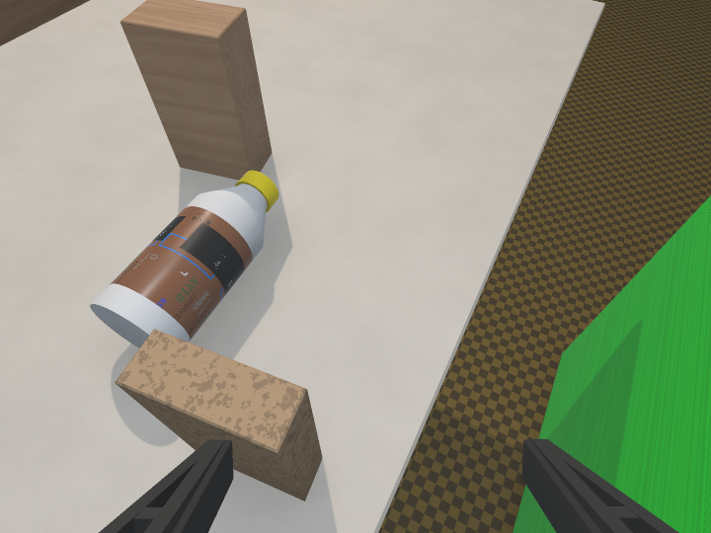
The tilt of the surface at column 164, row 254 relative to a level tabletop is 1°.
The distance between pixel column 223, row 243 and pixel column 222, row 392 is 0.137 m.
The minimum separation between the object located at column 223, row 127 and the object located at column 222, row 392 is 0.194 m.
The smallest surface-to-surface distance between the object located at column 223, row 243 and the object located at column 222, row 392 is 0.037 m.
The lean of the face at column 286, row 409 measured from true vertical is 90°.
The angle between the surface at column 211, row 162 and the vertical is 0°.
